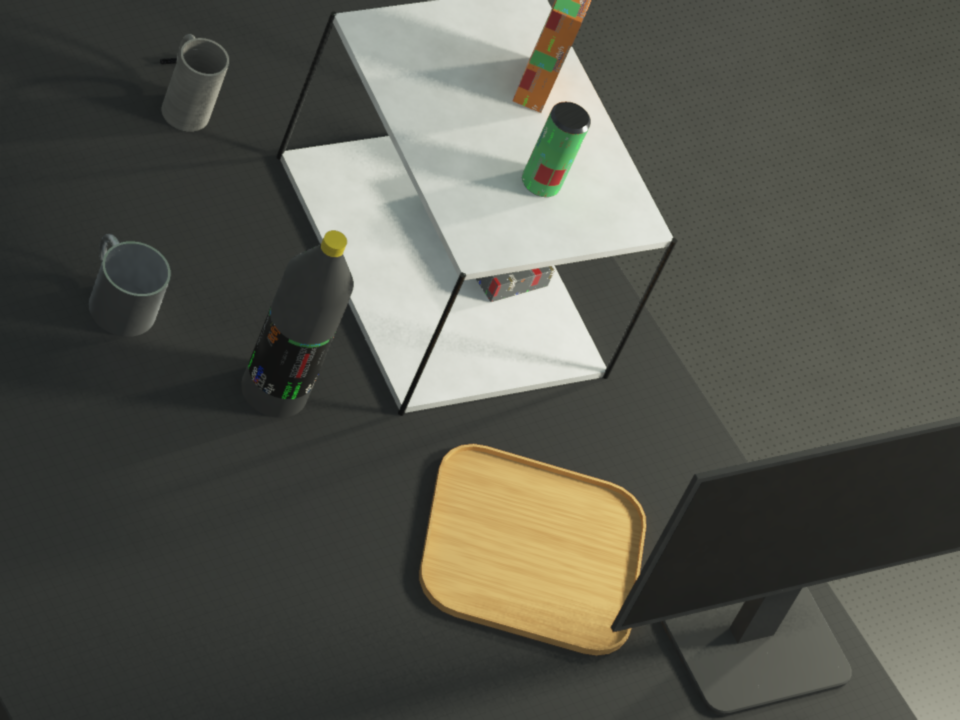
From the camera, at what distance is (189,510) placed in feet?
16.86

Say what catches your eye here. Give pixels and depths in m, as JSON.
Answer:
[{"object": "box", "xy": [550, 53], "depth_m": 5.237}, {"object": "mug", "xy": [194, 83], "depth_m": 5.449}]

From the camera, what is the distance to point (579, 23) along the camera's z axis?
204.19 inches

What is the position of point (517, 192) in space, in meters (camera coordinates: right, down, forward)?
(0.048, -0.212, 5.222)

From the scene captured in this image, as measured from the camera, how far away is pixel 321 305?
5.09 meters

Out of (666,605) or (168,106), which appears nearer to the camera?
(666,605)

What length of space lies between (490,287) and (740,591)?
615 mm

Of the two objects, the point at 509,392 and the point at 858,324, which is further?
the point at 858,324

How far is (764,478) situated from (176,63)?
1.10 meters

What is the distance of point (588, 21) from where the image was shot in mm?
6994

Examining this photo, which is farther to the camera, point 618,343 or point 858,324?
point 858,324

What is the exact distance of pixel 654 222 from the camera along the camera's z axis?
525.8cm

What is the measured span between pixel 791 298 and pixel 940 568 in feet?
1.79

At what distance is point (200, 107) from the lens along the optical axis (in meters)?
5.49

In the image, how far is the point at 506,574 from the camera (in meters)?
5.21

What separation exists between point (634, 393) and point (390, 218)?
40.3cm

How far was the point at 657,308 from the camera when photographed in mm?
6639

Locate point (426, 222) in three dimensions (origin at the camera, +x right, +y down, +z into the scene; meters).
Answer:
(-0.072, -0.184, 5.528)
